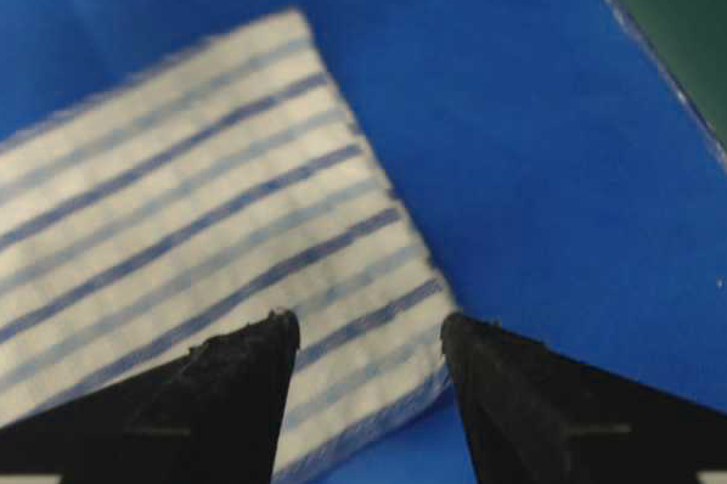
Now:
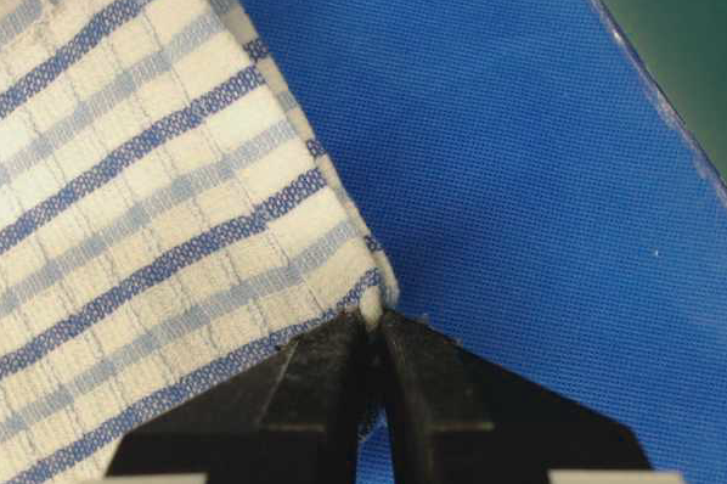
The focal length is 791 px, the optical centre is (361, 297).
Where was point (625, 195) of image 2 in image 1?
[690, 233]
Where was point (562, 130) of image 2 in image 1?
[633, 176]
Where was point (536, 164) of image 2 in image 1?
[611, 205]
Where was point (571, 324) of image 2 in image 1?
[643, 344]
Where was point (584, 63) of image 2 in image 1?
[652, 120]
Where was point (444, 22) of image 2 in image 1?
[529, 82]
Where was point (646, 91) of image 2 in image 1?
[707, 145]
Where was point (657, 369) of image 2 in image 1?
[721, 387]
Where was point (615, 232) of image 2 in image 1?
[682, 266]
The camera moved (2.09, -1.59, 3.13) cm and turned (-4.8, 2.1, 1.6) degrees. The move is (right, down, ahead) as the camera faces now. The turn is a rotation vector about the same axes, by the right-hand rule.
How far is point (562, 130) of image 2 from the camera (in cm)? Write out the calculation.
Match in image 1: (633, 176)
Lens distortion: small
With the camera's turn undone = (633, 176) rotated by (4.8, -2.1, -1.6) degrees = (601, 102)
Shift in x = 601 - 562 = 39 px
Pixels from centre = 601 - 361 = 240 px
Depth = (focal length * move right - pixels from centre * move ahead) / shift = (791 * 2.09 - 240 * 3.13) / 39 = (1653.19 - 751.2) / 39 = 901.99 / 39 = 23.1 cm
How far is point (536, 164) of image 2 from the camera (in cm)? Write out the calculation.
Match in image 1: (611, 205)
Lens distortion: small
With the camera's turn undone = (611, 205) rotated by (4.8, -2.1, -1.6) degrees = (579, 132)
Shift in x = 579 - 536 = 43 px
Pixels from centre = 579 - 361 = 218 px
Depth = (focal length * move right - pixels from centre * move ahead) / shift = (791 * 2.09 - 218 * 3.13) / 43 = (1653.19 - 682.34) / 43 = 970.85 / 43 = 22.6 cm
